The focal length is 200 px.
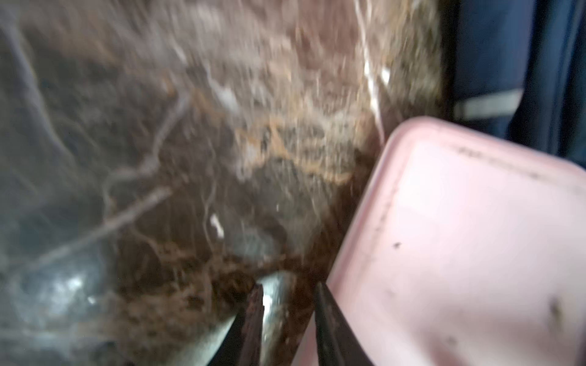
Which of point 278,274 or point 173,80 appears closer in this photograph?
point 173,80

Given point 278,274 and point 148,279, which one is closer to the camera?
point 148,279

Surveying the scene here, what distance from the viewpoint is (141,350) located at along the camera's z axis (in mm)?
76

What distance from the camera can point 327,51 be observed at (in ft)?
0.344

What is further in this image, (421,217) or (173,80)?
(421,217)

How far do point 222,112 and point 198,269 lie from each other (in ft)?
0.198

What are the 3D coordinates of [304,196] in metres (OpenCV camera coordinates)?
(0.009, 0.009, 0.106)

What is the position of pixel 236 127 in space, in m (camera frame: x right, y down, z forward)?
(-0.022, -0.020, 0.086)

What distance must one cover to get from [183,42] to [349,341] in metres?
0.110

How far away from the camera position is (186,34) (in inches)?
2.95

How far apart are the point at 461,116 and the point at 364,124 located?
0.077 metres

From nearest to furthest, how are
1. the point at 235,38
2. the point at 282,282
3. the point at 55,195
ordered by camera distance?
the point at 55,195
the point at 235,38
the point at 282,282

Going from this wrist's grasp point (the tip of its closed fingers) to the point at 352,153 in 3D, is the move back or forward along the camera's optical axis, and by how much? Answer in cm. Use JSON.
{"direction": "forward", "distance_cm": 2.4}

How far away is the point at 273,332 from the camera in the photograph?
0.230ft

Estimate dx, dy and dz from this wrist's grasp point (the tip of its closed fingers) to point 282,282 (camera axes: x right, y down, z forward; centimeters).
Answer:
(-0.3, -0.1, 0.8)

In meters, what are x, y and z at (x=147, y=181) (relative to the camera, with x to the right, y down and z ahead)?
(-0.050, 0.001, 0.073)

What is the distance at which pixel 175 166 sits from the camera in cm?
7.7

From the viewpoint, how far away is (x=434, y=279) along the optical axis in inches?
3.97

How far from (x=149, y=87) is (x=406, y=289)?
0.137 metres

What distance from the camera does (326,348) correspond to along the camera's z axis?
0.070 m

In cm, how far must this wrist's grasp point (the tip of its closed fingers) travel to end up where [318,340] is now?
2.2

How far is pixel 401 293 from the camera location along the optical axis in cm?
10.1

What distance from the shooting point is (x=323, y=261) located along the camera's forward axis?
11.5cm

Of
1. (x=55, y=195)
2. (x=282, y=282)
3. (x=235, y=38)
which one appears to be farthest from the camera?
(x=282, y=282)

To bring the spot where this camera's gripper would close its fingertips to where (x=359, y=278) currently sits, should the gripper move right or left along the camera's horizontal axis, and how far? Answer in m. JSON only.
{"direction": "right", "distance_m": 0.034}

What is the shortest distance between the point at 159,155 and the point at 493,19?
0.190 metres

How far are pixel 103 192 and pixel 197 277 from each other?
4.4 centimetres
